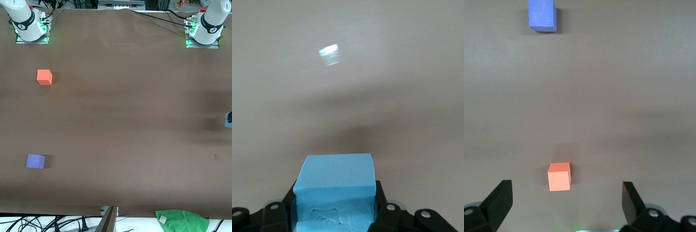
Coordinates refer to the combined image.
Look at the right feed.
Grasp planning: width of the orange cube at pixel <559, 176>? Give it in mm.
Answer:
69 mm
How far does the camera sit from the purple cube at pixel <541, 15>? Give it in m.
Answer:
0.440 m
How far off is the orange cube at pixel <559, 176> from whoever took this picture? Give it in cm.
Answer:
54.6 cm
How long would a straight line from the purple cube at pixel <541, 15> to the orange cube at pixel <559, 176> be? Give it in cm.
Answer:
43.0 cm
